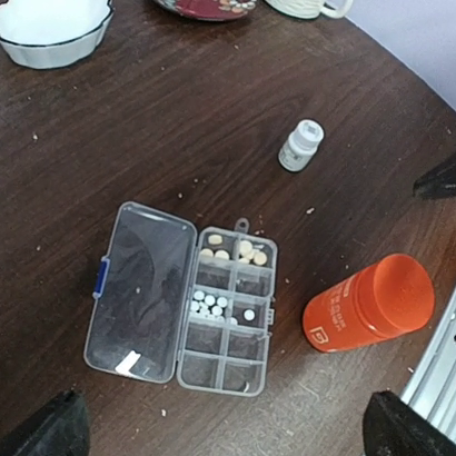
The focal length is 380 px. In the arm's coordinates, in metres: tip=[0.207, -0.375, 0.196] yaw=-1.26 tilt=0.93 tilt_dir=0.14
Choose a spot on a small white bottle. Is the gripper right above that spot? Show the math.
Small white bottle: at (298, 149)
Where the gripper would land: (170, 407)
Offset right in the image ≈ 0.101 m
Offset up in the image ≈ 0.223 m
Image right, in the arm's axes = (cos(yaw), sin(yaw)) = (cos(-1.26), sin(-1.26)) = (0.306, -0.952)
Image up, in the arm's axes = (-sin(yaw), cos(yaw)) = (0.952, 0.306)
Move = offset right × image right + offset up × image up = 0.101 × (0.306, -0.952) + 0.223 × (0.952, 0.306) = (0.243, -0.028) m
New position = tip + move = (0.207, -0.375) + (0.243, -0.028) = (0.450, -0.403) m
Distance to move = √(0.243² + (-0.028)²) = 0.245 m
Lined up (within 0.02 m)? 0.245 ≥ 0.02, so no
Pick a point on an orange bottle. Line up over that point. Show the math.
Orange bottle: at (383, 303)
Where the gripper would land: (170, 407)
Offset right in the image ≈ 0.114 m
Offset up in the image ≈ 0.059 m
Image right, in the arm's axes = (cos(yaw), sin(yaw)) = (cos(-1.26), sin(-1.26)) = (0.306, -0.952)
Image up, in the arm's axes = (-sin(yaw), cos(yaw)) = (0.952, 0.306)
Move = offset right × image right + offset up × image up = 0.114 × (0.306, -0.952) + 0.059 × (0.952, 0.306) = (0.091, -0.090) m
New position = tip + move = (0.207, -0.375) + (0.091, -0.090) = (0.298, -0.465) m
Distance to move = √(0.091² + (-0.090)²) = 0.128 m
Already lined up (within 0.02 m)? 0.128 ≥ 0.02, so no
